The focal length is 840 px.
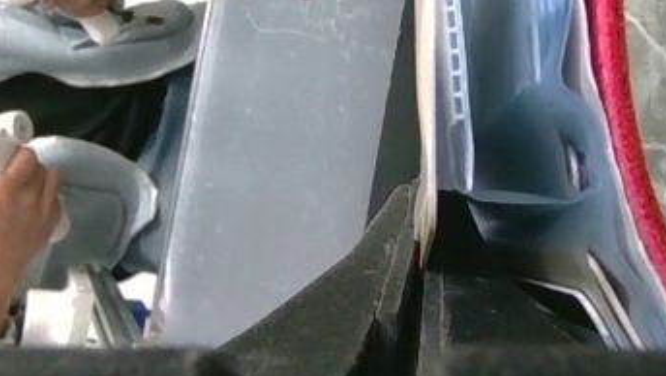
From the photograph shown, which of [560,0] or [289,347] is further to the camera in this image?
[560,0]

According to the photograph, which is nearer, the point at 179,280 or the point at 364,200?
the point at 364,200

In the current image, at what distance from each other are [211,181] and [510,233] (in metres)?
0.60

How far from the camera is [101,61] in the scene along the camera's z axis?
114.0cm

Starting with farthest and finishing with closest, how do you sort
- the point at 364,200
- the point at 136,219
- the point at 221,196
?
1. the point at 136,219
2. the point at 221,196
3. the point at 364,200

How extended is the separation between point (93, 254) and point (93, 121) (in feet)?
0.58

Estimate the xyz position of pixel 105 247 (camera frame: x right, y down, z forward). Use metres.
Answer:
(-0.294, 0.074, 1.179)

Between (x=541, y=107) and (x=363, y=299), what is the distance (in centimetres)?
3.8

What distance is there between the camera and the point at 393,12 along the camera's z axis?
40.9 centimetres

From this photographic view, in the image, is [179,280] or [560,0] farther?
[179,280]

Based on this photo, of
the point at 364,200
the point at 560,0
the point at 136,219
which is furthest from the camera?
the point at 136,219

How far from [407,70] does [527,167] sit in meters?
0.28

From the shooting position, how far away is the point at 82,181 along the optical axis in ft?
3.76

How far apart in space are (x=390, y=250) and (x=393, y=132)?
0.917 feet

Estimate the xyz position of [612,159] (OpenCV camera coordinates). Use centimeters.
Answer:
(3.7, -0.4, 10.7)

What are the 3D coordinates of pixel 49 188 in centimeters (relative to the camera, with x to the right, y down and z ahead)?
(-34.9, -0.3, 112.0)

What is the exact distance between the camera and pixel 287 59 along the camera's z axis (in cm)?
56.2

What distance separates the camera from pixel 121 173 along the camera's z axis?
45.32 inches

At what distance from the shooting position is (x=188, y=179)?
78.1 cm

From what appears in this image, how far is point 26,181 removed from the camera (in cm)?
109.1

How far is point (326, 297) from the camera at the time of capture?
0.319ft

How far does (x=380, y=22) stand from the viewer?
1.393 feet
